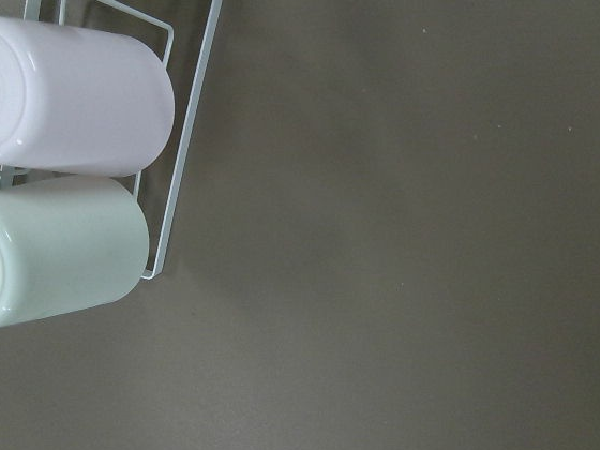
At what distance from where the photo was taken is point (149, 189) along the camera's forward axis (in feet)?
1.18

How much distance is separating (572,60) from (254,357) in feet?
0.94

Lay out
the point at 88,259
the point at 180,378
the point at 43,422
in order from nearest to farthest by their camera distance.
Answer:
the point at 88,259, the point at 180,378, the point at 43,422

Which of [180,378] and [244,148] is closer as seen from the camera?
[244,148]

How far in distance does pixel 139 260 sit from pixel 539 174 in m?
0.25

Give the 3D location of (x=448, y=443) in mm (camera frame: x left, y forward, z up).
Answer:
(-106, 359, -156)

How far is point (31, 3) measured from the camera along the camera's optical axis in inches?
13.20

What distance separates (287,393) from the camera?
371 mm

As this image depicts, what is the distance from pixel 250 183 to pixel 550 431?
0.881 ft

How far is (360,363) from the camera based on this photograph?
359 mm

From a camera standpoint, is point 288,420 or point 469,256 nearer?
point 469,256

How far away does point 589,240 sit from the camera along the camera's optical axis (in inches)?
12.68

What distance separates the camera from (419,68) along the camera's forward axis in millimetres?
318

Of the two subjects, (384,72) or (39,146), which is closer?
(39,146)

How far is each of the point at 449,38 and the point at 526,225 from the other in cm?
12.9

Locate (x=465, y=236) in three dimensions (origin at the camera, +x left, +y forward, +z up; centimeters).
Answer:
(-10.9, 33.3, -0.7)

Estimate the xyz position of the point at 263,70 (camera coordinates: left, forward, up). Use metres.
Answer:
(0.025, 0.332, 0.103)

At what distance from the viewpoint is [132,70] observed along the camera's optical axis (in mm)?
233

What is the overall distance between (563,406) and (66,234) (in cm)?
33.1

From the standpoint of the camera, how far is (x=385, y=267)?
344mm

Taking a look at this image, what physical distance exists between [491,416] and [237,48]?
0.31 meters

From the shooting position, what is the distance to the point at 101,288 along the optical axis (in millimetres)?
246

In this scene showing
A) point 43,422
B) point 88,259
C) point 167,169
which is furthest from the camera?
point 43,422
